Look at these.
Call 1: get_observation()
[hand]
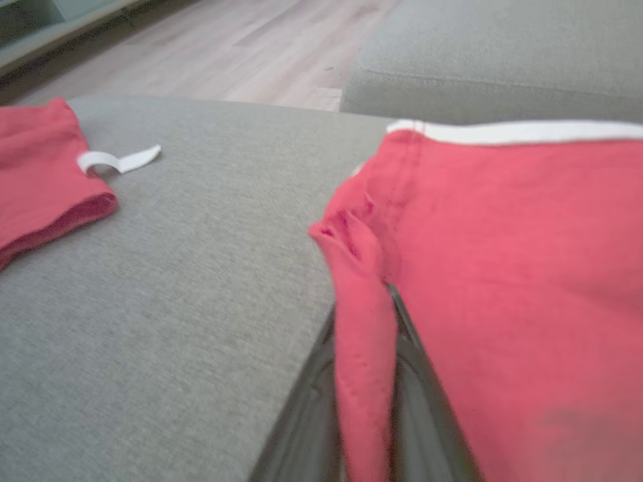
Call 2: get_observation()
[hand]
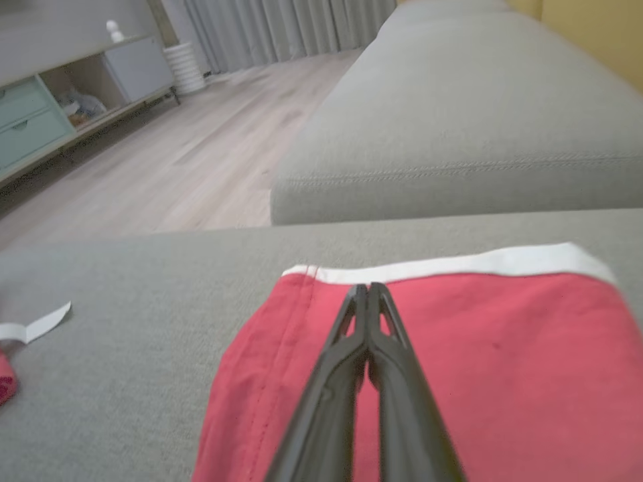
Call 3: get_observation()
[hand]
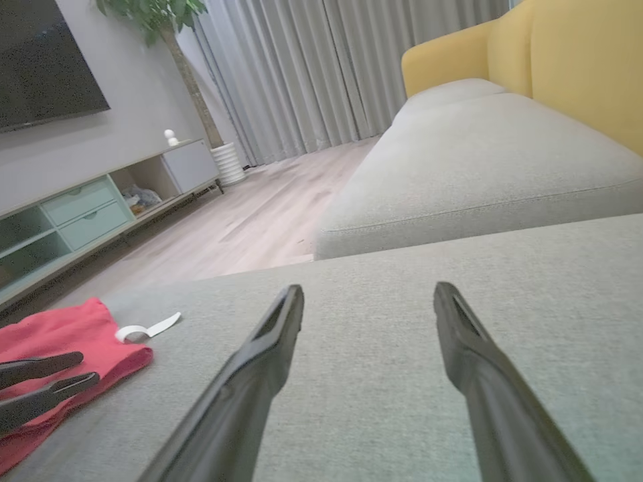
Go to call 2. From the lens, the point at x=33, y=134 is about 184 centimetres away.
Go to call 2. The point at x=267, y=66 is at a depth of 332 centimetres.
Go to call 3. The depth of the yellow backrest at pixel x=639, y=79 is 50 centimetres.
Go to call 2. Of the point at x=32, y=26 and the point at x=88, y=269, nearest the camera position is the point at x=88, y=269.
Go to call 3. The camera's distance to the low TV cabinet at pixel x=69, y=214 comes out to 196 centimetres.
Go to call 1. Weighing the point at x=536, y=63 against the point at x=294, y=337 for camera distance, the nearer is the point at x=294, y=337.
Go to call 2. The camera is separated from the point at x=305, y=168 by 47 centimetres.
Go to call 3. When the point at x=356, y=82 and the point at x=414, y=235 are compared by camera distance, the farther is the point at x=356, y=82.
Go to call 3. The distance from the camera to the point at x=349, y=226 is 56 centimetres.
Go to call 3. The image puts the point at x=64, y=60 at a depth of 232 centimetres.
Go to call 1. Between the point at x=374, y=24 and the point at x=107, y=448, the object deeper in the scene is the point at x=374, y=24.
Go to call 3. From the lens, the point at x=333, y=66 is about 334 centimetres away.
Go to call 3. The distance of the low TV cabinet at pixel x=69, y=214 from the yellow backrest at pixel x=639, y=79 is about 240 centimetres.
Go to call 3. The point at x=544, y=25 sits 99 centimetres from the camera.
